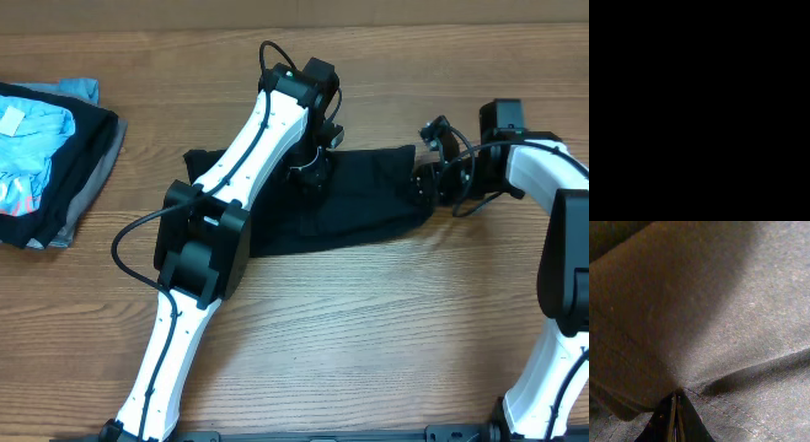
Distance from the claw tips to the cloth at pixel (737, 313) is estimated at 0.051 m.
